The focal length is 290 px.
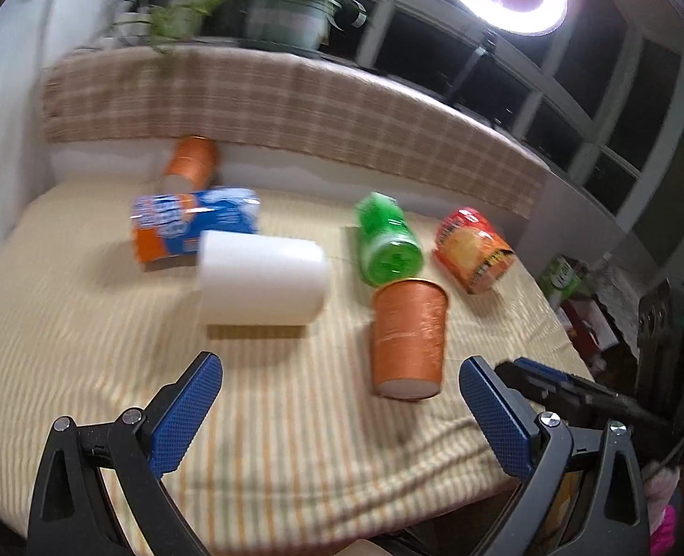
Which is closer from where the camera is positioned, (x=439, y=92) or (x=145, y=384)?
(x=145, y=384)

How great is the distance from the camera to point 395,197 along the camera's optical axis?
1.498 ft

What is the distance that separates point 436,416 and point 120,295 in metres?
0.298

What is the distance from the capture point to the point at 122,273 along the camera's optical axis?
21.6cm

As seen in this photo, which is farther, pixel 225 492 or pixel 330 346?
pixel 330 346

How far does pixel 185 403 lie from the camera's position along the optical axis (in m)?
0.076

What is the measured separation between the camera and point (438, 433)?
20.5 cm

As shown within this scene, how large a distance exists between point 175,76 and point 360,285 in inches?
13.83

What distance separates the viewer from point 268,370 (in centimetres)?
20.8

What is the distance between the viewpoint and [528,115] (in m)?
1.072

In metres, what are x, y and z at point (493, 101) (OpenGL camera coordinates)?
(0.739, 0.853, -1.056)

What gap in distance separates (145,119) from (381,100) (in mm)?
322

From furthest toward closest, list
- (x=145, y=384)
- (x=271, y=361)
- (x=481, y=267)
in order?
(x=481, y=267) → (x=271, y=361) → (x=145, y=384)

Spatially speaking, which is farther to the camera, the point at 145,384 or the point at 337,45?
the point at 337,45

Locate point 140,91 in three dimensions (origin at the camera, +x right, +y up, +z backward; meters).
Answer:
(-0.260, 0.241, -0.243)

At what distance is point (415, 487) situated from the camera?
0.167m

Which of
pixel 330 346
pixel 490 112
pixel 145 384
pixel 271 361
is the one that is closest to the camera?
pixel 145 384

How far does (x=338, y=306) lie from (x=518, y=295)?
1.038 feet

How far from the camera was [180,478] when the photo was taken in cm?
12.7

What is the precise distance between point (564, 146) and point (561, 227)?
1.248 metres

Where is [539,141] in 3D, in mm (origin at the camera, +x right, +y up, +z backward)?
(1126, 769, -1213)

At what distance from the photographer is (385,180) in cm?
43.0

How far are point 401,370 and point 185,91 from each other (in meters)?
0.392
